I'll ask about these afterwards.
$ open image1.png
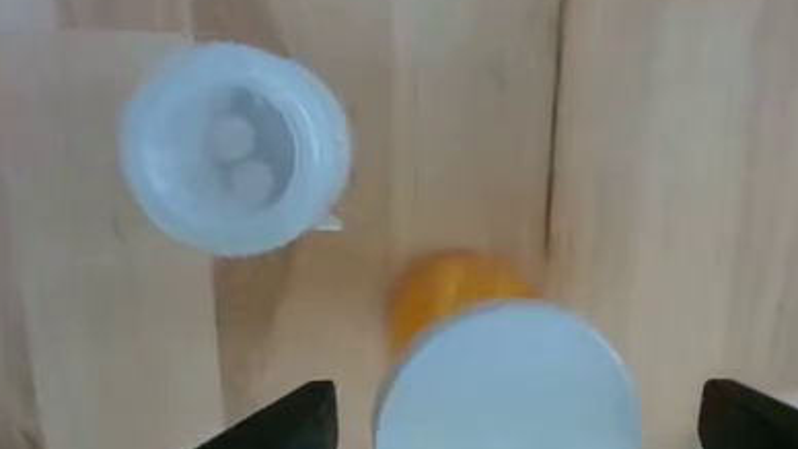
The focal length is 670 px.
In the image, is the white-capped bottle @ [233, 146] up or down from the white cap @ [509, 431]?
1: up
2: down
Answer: 1
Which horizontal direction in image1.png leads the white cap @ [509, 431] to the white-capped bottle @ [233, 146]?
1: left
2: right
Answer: 1
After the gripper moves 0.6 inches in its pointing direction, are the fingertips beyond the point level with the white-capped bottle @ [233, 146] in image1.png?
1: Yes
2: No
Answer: 2
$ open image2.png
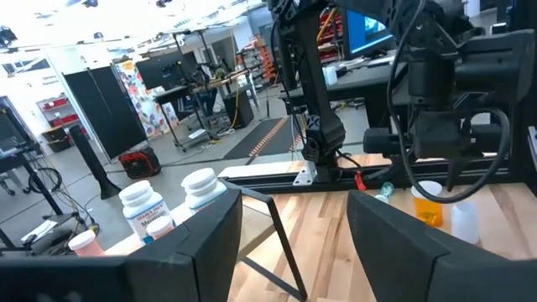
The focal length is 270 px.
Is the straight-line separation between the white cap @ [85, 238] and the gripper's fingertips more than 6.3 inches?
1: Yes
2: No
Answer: 1
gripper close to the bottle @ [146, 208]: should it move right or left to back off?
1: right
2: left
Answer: 1
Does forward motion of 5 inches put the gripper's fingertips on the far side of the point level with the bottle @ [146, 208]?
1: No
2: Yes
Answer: 1
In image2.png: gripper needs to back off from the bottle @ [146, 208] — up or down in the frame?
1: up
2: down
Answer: 1
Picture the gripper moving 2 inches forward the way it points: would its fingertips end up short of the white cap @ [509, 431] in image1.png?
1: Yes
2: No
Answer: 2
